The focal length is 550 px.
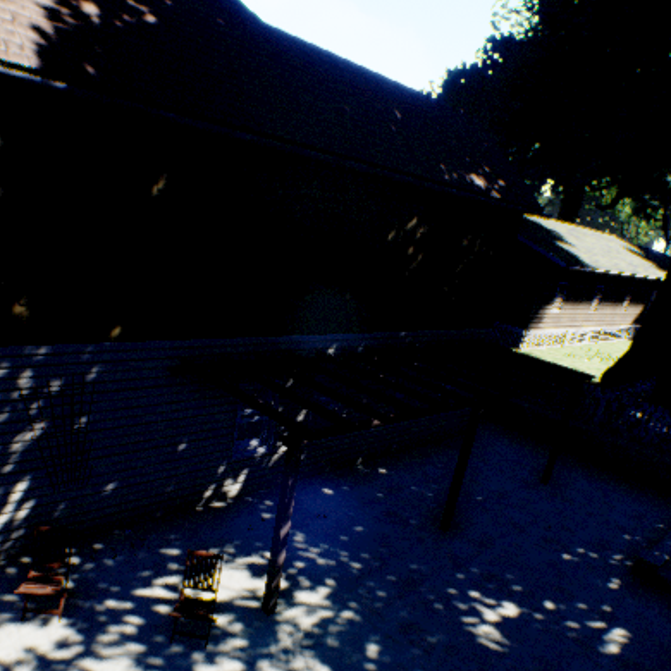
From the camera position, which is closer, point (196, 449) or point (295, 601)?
point (295, 601)

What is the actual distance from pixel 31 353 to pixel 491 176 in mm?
12092

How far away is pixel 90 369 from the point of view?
27.6ft

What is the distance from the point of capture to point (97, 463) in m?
8.86

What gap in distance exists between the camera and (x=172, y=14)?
9860 millimetres

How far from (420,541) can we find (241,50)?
9.88m

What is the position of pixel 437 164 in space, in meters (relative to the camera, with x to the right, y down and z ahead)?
(2.31, -3.81, 13.37)

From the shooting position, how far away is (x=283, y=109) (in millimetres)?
10226

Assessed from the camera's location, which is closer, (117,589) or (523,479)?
(117,589)

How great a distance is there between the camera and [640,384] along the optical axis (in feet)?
62.9

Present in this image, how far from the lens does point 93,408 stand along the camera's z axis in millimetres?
8603

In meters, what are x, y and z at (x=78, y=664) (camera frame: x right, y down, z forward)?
(-3.32, 4.25, 6.48)

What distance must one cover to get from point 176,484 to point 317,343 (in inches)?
161

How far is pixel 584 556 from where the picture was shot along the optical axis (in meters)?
11.4

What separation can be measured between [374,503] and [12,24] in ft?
33.5

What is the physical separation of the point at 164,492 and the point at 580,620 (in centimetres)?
783

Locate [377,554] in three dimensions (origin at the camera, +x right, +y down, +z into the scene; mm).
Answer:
(797, 4228, 10101)

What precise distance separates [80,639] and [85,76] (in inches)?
291

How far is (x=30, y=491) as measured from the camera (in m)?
8.17

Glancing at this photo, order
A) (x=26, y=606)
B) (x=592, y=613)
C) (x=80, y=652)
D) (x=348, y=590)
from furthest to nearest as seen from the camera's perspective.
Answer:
(x=592, y=613) → (x=348, y=590) → (x=26, y=606) → (x=80, y=652)

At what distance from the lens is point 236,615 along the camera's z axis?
25.8 feet

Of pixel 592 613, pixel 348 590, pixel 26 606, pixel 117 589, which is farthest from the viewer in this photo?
pixel 592 613

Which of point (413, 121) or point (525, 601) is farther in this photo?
point (413, 121)
